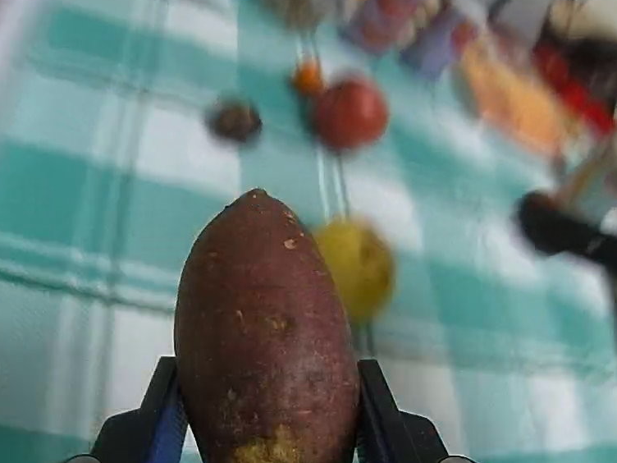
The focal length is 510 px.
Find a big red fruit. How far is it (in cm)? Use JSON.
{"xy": [352, 115], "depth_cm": 40.2}
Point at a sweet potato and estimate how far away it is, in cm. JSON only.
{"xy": [265, 356], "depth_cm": 9.1}
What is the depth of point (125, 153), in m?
0.332
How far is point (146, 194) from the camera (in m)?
0.321
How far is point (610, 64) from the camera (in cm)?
122.1
